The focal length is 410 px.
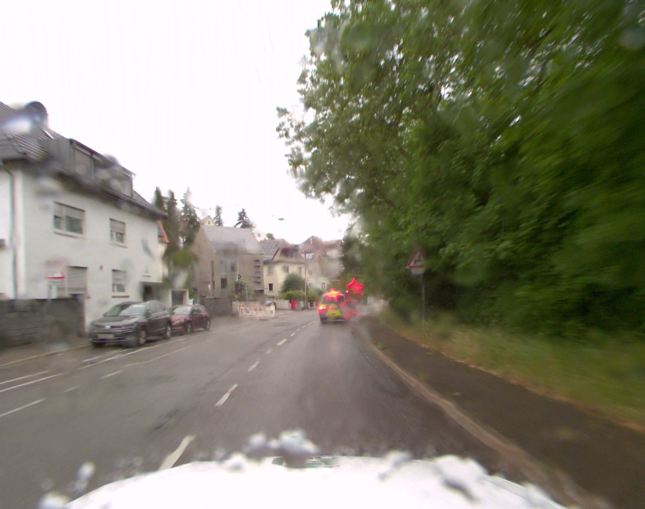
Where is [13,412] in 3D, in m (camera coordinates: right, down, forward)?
(-4.55, 2.29, 5.56)

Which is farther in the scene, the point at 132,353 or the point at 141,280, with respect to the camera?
the point at 141,280

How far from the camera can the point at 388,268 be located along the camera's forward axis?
19497 mm

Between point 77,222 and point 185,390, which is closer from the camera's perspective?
point 185,390

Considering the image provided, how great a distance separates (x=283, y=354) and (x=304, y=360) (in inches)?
53.8

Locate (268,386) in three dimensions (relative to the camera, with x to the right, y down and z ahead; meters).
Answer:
(-1.00, 2.35, 7.11)

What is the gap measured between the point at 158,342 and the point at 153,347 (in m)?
1.46

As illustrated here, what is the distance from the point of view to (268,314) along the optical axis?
36424mm

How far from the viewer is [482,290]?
12329 millimetres

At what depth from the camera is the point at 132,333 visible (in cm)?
1376

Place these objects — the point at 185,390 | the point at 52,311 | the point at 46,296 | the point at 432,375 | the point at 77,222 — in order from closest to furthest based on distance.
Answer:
the point at 185,390 < the point at 432,375 < the point at 52,311 < the point at 46,296 < the point at 77,222

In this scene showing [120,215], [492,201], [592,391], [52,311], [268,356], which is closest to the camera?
[592,391]

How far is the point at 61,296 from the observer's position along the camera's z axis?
18.5 meters

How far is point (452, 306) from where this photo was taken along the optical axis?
1698cm

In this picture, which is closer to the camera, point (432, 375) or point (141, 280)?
point (432, 375)

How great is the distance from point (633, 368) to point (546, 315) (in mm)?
3496

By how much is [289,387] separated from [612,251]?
5.27 meters

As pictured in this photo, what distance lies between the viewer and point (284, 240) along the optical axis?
76.1 meters

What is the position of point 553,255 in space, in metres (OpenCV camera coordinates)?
(3.09, 0.05, 5.72)

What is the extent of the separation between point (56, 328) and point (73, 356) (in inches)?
171

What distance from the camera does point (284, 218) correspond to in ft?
91.2

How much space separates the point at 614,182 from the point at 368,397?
4.40 metres

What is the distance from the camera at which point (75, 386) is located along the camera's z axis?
7258 mm
